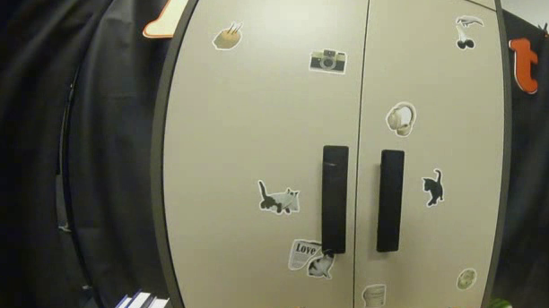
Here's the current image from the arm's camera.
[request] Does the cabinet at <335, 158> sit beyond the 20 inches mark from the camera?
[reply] no
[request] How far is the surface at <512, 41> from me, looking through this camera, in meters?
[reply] 0.711 meters
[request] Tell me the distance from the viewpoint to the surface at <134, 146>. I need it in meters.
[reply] 0.698 meters
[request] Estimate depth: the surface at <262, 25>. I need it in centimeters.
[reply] 35.4 centimeters
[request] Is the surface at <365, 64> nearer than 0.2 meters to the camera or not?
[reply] no
